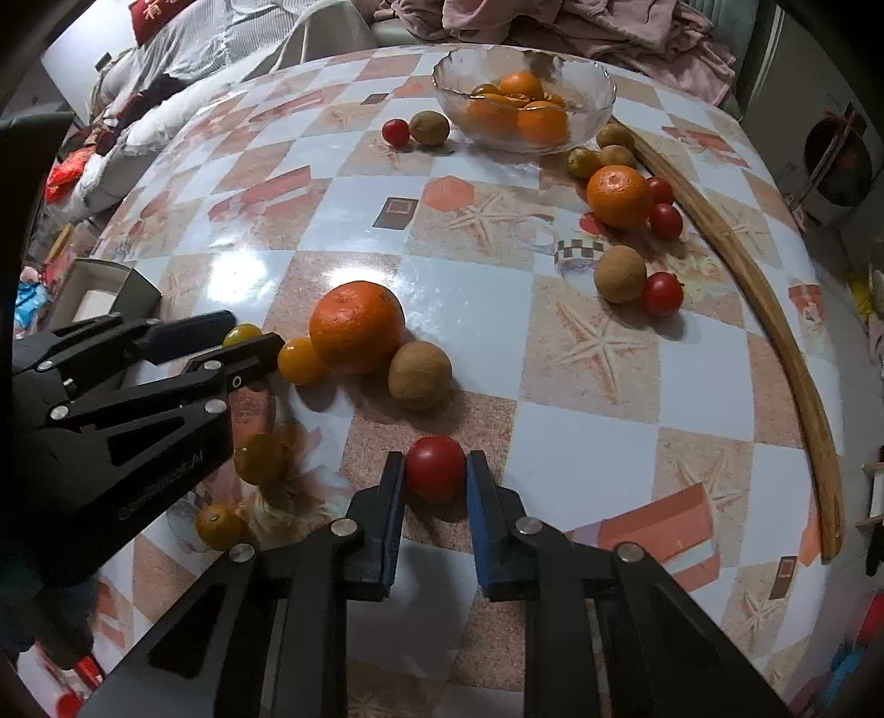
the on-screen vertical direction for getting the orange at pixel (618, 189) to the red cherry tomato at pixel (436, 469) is down
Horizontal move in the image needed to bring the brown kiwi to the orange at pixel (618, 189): right.
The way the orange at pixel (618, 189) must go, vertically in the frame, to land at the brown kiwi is down.
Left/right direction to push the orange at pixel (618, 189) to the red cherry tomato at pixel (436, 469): left.
